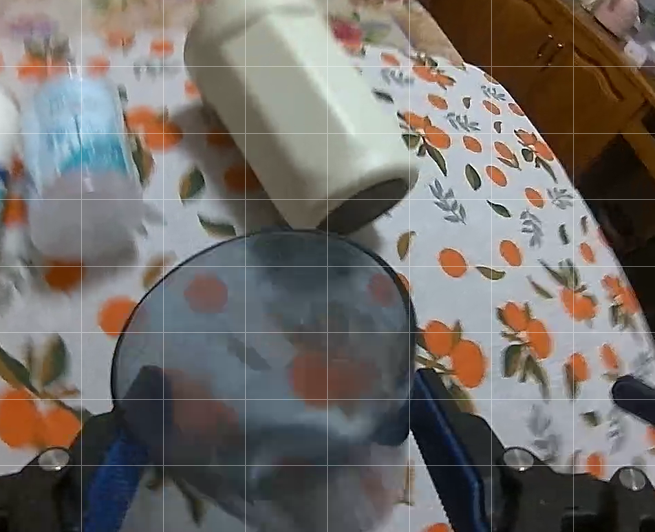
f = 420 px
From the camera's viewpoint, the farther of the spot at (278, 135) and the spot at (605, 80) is the spot at (605, 80).
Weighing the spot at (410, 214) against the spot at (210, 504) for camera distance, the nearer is the spot at (210, 504).
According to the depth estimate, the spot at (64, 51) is 24.6 centimetres from the camera.
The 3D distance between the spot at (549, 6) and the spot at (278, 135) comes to 154.6 centimetres.
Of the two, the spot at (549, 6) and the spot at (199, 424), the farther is the spot at (549, 6).
